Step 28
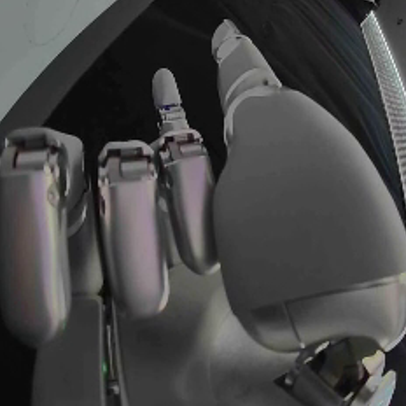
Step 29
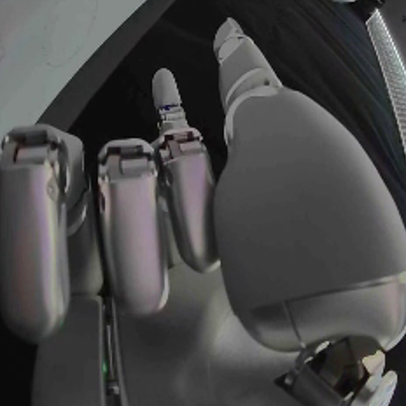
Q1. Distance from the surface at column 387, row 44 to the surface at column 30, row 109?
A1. about 273.0 centimetres

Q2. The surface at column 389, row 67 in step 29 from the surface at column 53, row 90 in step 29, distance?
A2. about 247.3 centimetres

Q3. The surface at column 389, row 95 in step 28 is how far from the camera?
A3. about 148.2 centimetres

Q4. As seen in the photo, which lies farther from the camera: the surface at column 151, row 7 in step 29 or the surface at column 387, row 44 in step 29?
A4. the surface at column 387, row 44 in step 29

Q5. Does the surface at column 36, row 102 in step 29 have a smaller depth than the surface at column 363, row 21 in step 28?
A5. yes

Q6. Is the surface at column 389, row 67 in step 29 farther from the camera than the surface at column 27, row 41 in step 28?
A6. yes

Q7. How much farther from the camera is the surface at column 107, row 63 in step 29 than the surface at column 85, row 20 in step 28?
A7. 8.5 centimetres

